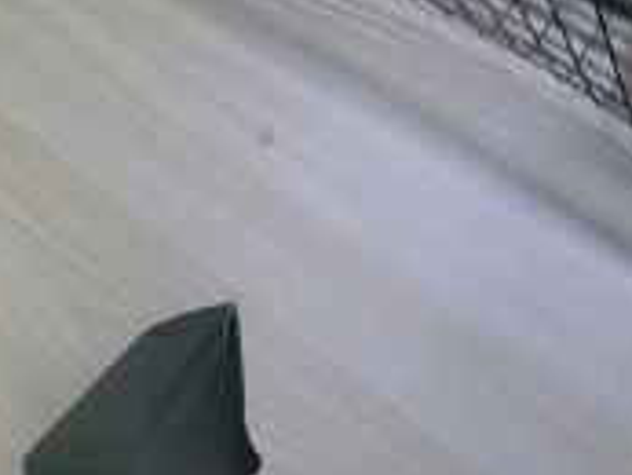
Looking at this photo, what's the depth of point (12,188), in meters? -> roughly 0.296 m
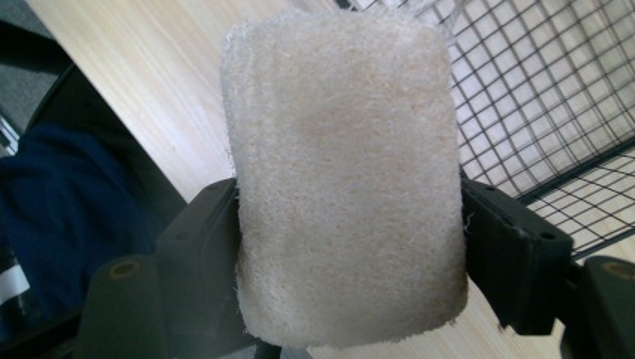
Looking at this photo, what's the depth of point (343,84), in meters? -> roughly 0.068 m
